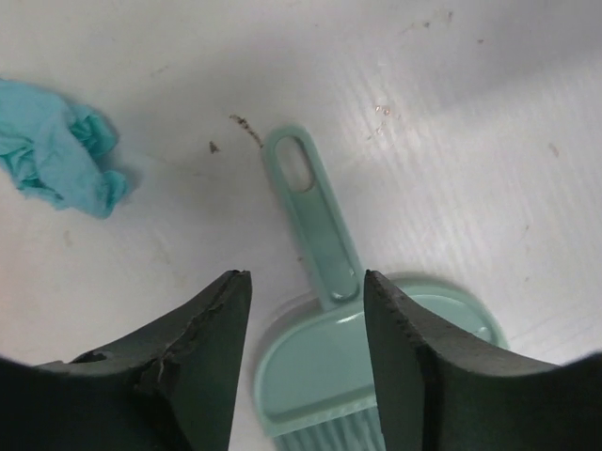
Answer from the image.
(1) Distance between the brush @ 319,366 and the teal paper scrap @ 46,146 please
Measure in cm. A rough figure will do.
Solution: About 15 cm
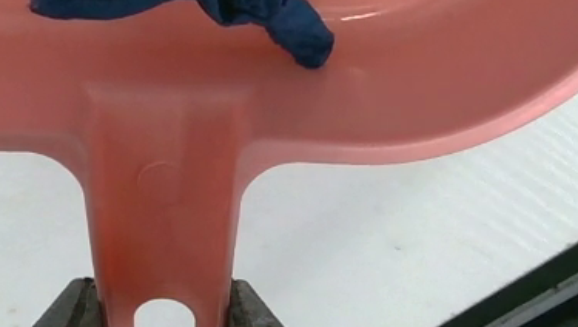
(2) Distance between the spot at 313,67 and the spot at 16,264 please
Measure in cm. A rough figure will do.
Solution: About 22 cm
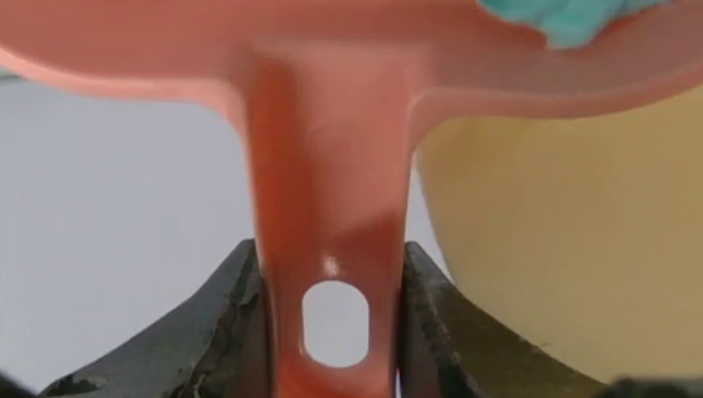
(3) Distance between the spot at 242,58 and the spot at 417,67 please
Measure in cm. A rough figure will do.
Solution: About 3 cm
